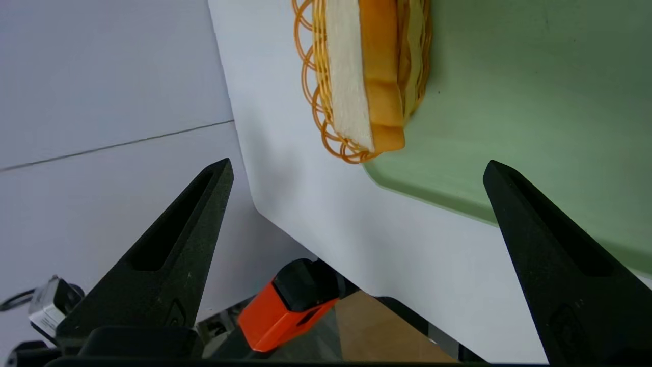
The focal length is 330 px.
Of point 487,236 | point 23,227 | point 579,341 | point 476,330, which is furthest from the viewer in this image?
point 23,227

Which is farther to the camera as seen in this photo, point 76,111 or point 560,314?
point 76,111

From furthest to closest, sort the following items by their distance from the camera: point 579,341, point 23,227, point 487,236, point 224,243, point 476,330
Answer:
point 224,243 > point 23,227 > point 476,330 > point 487,236 > point 579,341

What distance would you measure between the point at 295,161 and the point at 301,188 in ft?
0.142

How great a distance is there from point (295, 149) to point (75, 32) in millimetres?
394

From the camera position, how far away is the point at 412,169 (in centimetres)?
28.8

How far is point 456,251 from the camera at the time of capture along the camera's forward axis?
275mm

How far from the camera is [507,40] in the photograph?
0.193 metres

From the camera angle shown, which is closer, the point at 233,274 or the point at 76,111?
the point at 76,111

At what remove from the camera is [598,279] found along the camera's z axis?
0.071 metres

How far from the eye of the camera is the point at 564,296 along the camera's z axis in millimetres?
74

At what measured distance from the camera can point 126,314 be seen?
0.063 m

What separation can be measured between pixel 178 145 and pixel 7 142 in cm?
23.7

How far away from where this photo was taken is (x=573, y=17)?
0.165 meters

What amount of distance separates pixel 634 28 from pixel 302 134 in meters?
0.342

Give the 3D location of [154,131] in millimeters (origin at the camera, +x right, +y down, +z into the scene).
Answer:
(-316, -98, 597)

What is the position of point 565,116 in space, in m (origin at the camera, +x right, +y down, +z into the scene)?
(0.130, -0.038, 0.180)

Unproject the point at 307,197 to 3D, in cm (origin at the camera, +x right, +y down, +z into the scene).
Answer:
(-3.1, 1.7, 48.4)

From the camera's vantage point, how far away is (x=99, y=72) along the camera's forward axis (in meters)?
0.533

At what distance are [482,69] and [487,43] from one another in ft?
0.051

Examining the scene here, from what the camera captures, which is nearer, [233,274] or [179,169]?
[179,169]

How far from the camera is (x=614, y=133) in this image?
164mm

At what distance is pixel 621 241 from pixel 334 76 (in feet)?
0.673
